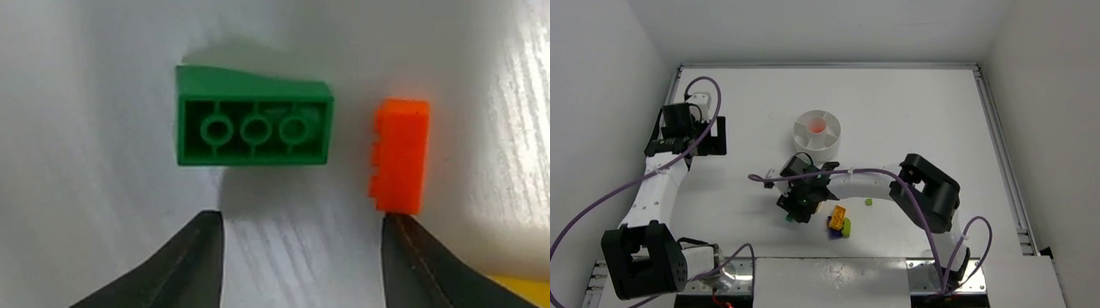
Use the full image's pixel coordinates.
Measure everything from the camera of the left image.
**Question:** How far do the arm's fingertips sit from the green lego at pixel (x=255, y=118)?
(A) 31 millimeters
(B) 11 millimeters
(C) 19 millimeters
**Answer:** A

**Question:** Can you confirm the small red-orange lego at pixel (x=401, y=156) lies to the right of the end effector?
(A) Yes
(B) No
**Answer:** A

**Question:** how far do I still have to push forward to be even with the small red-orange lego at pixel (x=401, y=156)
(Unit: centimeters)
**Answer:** 0.6 centimeters.

